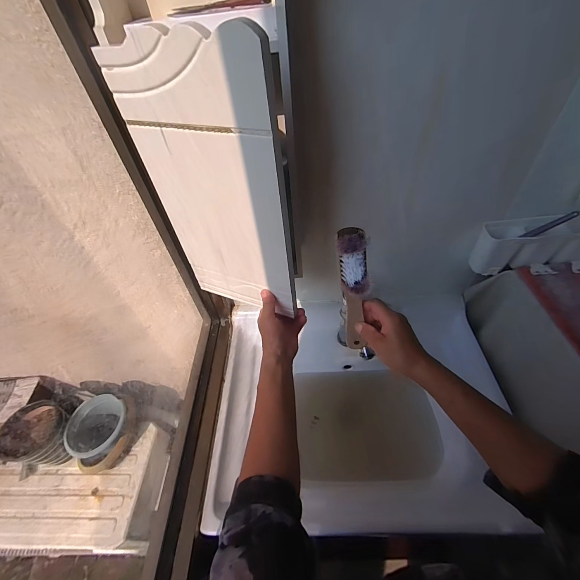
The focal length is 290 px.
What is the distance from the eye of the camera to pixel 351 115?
1.494ft

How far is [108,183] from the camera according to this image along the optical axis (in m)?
0.549

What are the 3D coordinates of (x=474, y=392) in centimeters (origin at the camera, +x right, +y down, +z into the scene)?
(23.4, 13.0, 36.8)

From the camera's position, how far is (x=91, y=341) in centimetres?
99.5

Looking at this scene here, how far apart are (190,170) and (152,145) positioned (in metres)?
0.055

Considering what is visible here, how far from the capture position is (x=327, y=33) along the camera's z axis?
15.17 inches

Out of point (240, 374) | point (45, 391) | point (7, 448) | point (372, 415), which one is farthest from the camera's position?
point (45, 391)

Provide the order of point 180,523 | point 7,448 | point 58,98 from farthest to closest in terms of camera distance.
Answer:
point 7,448 > point 180,523 > point 58,98

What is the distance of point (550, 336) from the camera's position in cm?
51.3

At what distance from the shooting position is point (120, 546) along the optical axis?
3.123ft

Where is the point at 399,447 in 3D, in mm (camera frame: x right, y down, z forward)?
(274, 394, 728)

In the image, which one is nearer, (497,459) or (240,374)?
(497,459)

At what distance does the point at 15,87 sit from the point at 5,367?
1172 millimetres

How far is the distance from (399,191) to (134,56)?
0.437 m

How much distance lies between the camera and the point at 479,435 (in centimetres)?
35.0

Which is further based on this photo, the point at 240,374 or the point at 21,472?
the point at 21,472

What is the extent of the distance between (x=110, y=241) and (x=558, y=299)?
0.924 m

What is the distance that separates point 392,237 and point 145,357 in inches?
37.37

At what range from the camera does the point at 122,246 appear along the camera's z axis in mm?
668

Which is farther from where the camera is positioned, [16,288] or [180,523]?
[16,288]

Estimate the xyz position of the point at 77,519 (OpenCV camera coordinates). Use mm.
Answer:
(-756, 817, 1037)

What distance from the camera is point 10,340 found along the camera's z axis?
0.966 m

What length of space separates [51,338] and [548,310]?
1350 mm
